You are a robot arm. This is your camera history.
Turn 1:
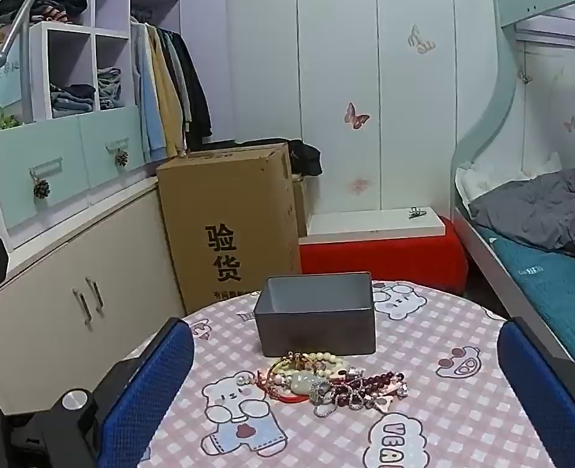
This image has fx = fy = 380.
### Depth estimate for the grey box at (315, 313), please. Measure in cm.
Roughly 43 cm

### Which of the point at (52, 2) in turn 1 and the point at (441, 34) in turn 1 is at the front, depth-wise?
The point at (52, 2) in turn 1

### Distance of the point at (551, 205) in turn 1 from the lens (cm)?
Roughly 129 cm

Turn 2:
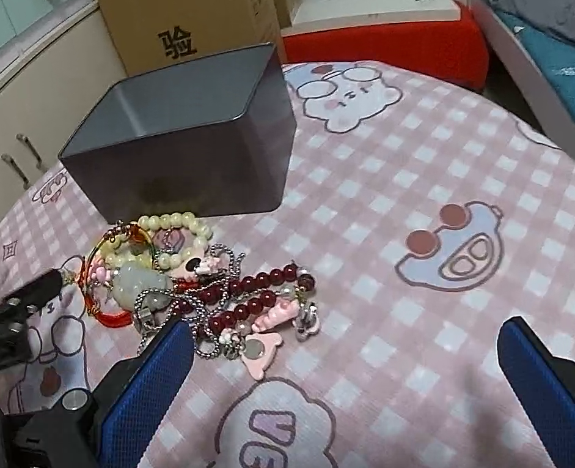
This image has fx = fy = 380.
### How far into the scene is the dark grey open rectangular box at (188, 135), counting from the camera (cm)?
Roughly 19 cm

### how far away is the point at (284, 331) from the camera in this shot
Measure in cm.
Roughly 18 cm

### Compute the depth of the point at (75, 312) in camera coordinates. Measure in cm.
Roughly 22 cm

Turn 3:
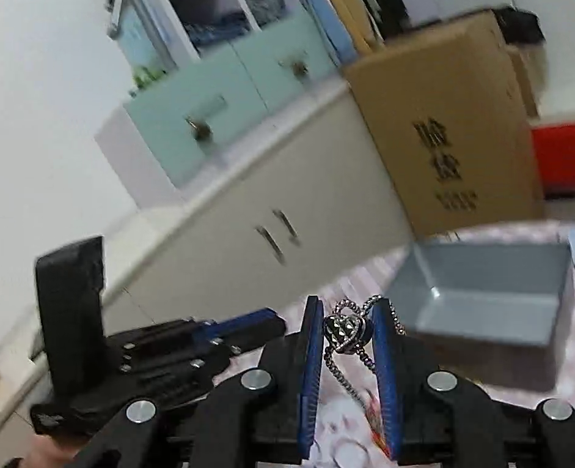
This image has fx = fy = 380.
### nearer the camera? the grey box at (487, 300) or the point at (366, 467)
The point at (366, 467)

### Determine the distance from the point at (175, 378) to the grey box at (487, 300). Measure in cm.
Roughly 27 cm

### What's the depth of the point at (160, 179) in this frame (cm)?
Roughly 94 cm

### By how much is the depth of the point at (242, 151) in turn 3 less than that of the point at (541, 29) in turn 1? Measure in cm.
38 cm

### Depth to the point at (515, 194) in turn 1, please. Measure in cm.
Roughly 144 cm

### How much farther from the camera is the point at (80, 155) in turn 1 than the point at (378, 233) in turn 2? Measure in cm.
84 cm

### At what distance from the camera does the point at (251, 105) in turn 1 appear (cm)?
Roughly 184 cm

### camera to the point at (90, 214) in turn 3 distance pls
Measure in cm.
Roughly 115 cm

